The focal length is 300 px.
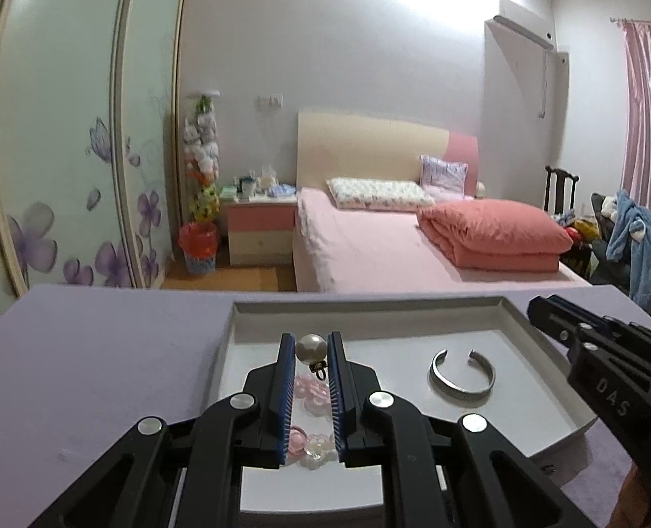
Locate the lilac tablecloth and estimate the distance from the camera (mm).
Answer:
[91,365], 218 mm

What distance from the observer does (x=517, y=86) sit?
199.7 centimetres

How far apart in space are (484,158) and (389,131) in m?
0.930

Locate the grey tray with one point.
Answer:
(552, 443)

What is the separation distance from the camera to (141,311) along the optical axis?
30.9cm

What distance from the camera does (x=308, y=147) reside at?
6.515 ft

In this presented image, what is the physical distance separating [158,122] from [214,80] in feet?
1.720

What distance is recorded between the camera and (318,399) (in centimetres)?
22.0

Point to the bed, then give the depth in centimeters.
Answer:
[390, 252], 128.1 centimeters

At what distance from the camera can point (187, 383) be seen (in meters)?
0.228

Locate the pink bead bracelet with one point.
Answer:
[312,391]

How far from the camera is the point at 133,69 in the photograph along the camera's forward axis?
105.5cm

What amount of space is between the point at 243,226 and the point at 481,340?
1.755m

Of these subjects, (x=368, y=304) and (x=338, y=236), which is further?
(x=338, y=236)

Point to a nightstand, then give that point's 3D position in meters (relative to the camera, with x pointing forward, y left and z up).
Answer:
(260, 231), at (1.907, 0.416, 0.209)

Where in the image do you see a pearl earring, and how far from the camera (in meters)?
(310, 347), 0.128 meters

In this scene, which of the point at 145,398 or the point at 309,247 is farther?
the point at 309,247

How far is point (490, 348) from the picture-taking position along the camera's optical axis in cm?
29.3

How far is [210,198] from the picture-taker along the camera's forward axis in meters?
1.863

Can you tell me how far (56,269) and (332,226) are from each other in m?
1.239

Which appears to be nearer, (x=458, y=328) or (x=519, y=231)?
(x=458, y=328)

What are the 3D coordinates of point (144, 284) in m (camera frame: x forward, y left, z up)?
(1.442, 0.985, -0.112)

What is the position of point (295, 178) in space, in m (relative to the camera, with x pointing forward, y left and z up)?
(2.118, 0.210, 0.619)
